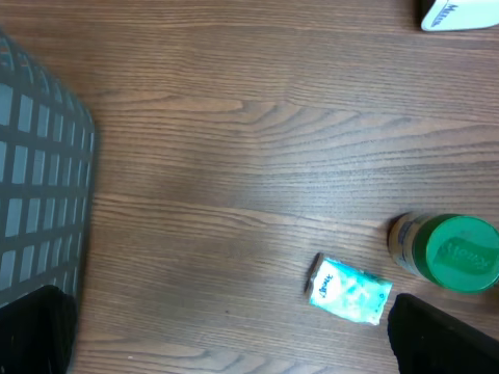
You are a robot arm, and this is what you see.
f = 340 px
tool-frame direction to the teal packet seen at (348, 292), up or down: down
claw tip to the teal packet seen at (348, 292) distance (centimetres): 28.5
